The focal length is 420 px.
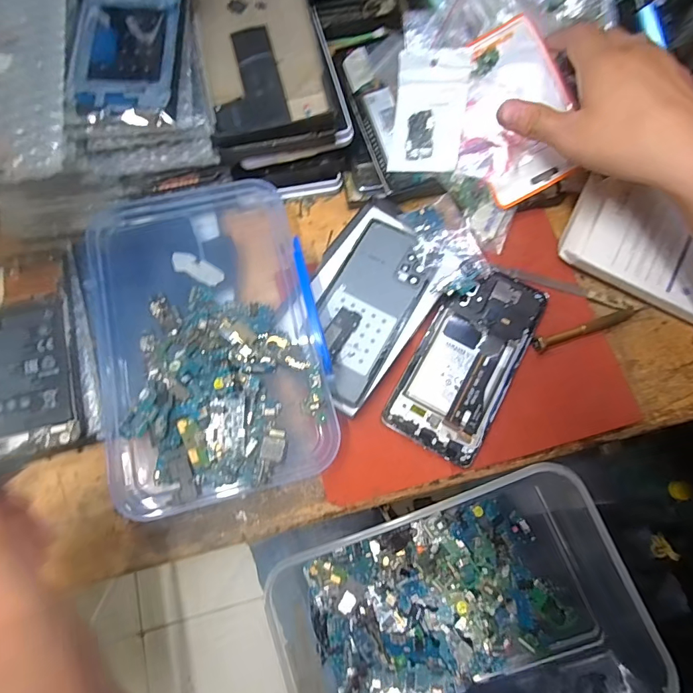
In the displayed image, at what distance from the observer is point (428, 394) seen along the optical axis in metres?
0.332

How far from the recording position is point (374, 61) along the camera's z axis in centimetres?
39.1

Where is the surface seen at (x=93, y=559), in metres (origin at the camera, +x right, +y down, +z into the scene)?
(-0.185, 0.156, 0.307)

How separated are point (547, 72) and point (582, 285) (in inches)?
7.03

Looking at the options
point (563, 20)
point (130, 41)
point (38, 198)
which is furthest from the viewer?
point (563, 20)

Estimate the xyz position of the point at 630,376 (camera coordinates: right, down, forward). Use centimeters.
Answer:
(23.5, 2.5, 34.6)

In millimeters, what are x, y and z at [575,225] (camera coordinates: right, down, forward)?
(198, -105, 363)

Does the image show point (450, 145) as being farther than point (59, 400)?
Yes

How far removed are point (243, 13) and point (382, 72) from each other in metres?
0.128

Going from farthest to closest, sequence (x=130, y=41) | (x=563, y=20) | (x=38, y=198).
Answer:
1. (x=563, y=20)
2. (x=38, y=198)
3. (x=130, y=41)

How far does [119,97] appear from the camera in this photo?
28.8 centimetres

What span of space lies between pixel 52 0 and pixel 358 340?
322mm

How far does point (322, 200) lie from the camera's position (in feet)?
1.304

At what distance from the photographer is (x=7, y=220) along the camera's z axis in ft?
1.111

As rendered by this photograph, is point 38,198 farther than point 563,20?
No

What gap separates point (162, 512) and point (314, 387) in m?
0.135

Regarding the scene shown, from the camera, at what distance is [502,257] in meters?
0.373

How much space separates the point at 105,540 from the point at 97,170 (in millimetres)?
275

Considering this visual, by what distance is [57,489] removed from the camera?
0.326 metres

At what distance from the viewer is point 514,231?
37.7 centimetres

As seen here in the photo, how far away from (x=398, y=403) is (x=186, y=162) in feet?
0.809

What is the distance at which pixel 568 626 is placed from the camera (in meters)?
0.342
